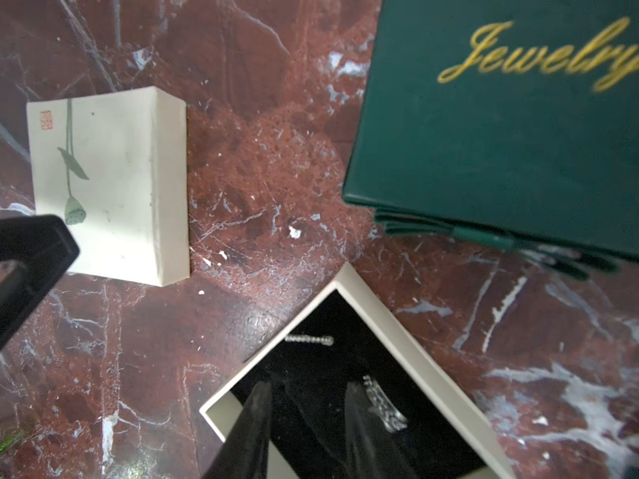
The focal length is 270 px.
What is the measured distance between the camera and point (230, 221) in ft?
0.457

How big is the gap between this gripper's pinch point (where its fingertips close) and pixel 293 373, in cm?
2.2

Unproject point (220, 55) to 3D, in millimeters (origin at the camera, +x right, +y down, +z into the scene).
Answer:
(-49, -85, 131)

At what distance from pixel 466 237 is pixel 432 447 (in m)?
0.074

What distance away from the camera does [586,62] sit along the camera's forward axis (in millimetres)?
70

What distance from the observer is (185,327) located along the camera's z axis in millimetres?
154

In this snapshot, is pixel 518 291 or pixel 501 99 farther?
pixel 518 291

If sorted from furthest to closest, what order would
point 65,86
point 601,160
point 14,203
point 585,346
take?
point 14,203 → point 65,86 → point 585,346 → point 601,160

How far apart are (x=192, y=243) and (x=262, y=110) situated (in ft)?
0.250

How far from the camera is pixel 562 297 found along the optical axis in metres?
0.107

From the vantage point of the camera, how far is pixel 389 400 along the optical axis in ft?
0.341

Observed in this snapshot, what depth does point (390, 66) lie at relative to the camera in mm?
81

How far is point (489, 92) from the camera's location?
2.98 inches

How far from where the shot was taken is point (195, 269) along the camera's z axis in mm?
148

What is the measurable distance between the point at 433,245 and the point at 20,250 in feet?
0.460

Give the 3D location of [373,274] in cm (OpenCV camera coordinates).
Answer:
(2.4, 1.5, 12.4)

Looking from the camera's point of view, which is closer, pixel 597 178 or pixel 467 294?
pixel 597 178

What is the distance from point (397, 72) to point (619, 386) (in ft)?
0.436

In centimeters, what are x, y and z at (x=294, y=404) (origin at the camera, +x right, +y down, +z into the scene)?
(-1.1, 6.8, 11.9)

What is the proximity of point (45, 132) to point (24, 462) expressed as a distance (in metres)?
0.262

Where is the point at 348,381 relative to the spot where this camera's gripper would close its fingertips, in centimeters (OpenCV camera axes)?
(1.6, 0.3, 1.5)

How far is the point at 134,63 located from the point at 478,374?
8.80 inches

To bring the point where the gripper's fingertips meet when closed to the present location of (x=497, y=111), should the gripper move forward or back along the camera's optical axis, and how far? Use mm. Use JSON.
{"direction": "back", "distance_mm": 19}

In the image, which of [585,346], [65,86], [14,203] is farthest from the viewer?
[14,203]

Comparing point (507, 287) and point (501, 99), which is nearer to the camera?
point (501, 99)

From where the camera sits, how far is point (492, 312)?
114mm

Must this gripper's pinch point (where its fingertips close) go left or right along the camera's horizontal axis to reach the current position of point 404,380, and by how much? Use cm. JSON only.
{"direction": "right", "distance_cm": 3.6}
